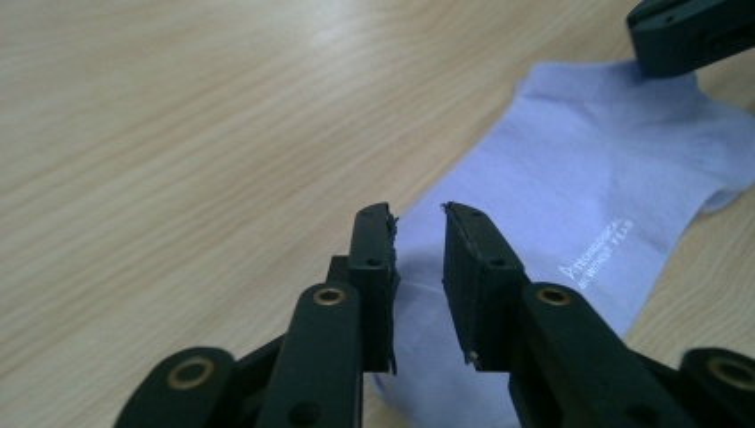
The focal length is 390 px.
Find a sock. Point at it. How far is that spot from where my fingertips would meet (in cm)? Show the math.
Where the fingertips would meet: at (412, 236), depth ≈ 11.2 cm
Sock: at (615, 154), depth ≈ 16.2 cm
Ahead = object depth − fingertip depth = 16.2 − 11.2 = 5.0 cm
Right of the fingertips ≈ 9.1 cm
Down from the fingertips ≈ -3.2 cm
Distance = √(ahead² + right² + down²) = √(5.0² + 9.1² + (-3.2)²) = 10.9 cm
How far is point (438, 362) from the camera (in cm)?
10.4
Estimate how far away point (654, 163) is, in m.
0.16
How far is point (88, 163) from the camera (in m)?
0.16
